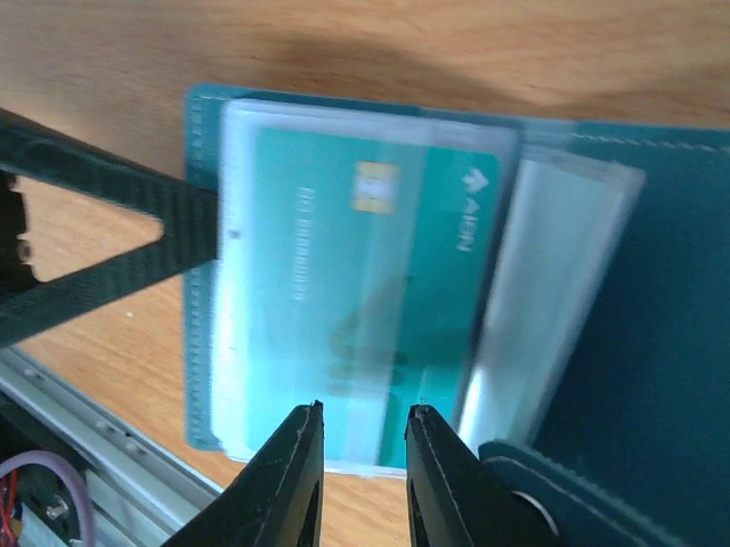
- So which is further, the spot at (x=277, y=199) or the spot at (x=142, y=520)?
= spot at (x=142, y=520)
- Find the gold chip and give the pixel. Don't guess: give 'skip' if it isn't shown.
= (x=374, y=187)
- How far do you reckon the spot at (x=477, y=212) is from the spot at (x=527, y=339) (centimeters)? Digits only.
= 2.8
